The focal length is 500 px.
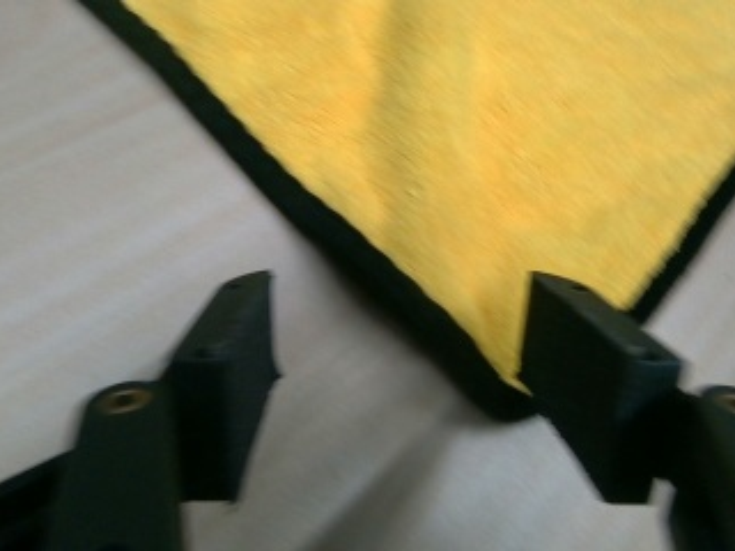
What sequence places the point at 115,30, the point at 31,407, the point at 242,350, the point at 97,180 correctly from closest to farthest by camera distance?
1. the point at 242,350
2. the point at 31,407
3. the point at 97,180
4. the point at 115,30

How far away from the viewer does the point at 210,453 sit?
69mm

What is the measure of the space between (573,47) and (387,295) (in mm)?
143

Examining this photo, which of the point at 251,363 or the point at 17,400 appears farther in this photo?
the point at 17,400

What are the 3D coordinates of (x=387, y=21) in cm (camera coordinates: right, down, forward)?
(0.8, -10.0, 19.5)

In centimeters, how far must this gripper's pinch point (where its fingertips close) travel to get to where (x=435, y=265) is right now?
3.6

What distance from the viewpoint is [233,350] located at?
7.0 centimetres

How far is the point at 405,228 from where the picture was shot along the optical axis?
150 mm

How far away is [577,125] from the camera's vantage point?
186mm

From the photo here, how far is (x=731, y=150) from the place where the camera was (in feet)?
0.647

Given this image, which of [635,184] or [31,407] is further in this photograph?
[635,184]

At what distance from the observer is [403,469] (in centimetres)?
11.7

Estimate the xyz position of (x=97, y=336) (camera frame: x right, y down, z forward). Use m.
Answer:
(-0.066, 0.015, 0.118)

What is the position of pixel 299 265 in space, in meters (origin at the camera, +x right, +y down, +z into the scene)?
(-0.019, -0.003, 0.138)

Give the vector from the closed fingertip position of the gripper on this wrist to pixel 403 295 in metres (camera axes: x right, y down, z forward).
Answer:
(0.002, -0.001, 0.025)

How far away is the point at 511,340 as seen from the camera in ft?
0.453

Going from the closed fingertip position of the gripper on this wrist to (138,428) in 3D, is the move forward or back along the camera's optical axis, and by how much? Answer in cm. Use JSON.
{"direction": "back", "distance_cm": 5.4}

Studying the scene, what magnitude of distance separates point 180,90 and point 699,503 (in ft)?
0.547

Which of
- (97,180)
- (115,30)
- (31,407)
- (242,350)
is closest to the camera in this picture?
(242,350)

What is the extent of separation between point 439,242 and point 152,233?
8.2cm

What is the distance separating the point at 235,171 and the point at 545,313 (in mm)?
100

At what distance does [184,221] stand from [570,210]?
121 mm

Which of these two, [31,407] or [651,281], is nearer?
[31,407]

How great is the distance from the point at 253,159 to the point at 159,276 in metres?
0.047

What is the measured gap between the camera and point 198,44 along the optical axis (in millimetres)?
171

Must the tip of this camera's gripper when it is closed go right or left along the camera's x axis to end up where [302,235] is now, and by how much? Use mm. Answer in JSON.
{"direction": "left", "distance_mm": 26}

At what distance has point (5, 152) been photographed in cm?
13.7
